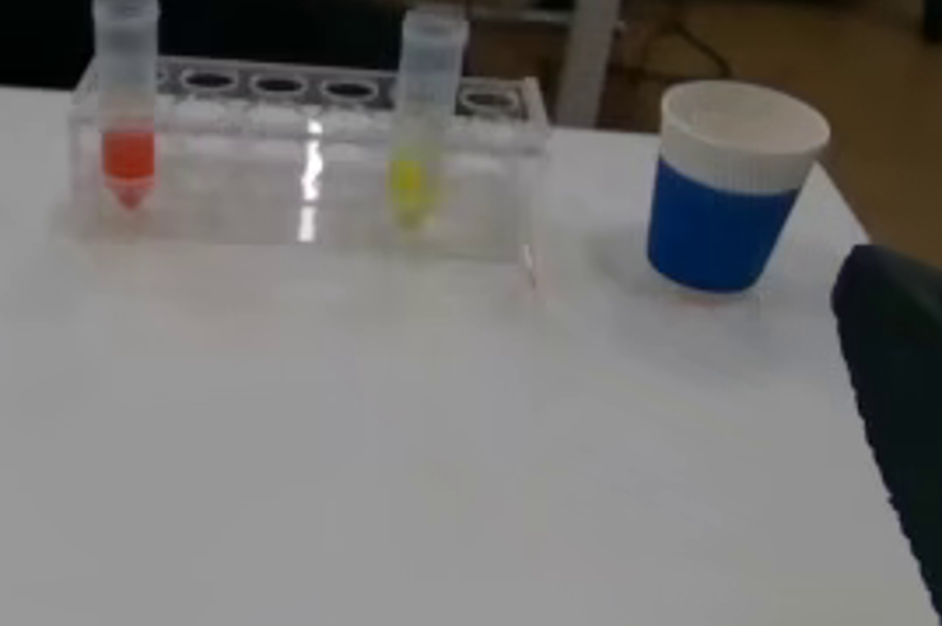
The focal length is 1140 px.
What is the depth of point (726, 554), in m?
0.44
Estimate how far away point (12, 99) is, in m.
0.72
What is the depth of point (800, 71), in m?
2.67
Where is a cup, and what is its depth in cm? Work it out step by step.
Pixel: (747, 134)
Opposite edges: (728, 290), (749, 85)
Size in pixels = sqrt((749 - 728)^2 + (290 - 85)^2) = 206 px
Actual size: about 10.2 cm
Depth = focal length * actual size / size in pixels = 1140 * 10.2 / 206 = 56.4 cm
